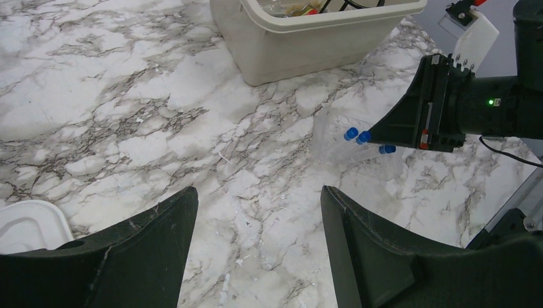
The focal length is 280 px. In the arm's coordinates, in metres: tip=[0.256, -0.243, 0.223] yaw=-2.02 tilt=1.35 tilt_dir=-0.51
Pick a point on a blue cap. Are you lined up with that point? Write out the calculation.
Blue cap: pixel (351, 133)
Where the gripper would land if it went straight down: (219, 249)
Gap right in the picture ≈ 0.143 m
Gap up in the picture ≈ 0.132 m
Picture right, in the arm's axes = (cos(yaw), sin(yaw)) = (cos(-2.02), sin(-2.02)) = (-0.434, -0.901)
Picture up, in the arm's axes = (-sin(yaw), cos(yaw)) = (0.901, -0.434)
Move = gap right × picture right + gap up × picture up = 0.143 × (-0.434, -0.901) + 0.132 × (0.901, -0.434) = (0.057, -0.186) m
Target = tip + move = (0.256, -0.243) + (0.057, -0.186) = (0.313, -0.429) m
Distance to move = √(0.057² + (-0.186)²) = 0.195 m
Lined up (within 0.02 m)? 0.195 ≥ 0.02, so no
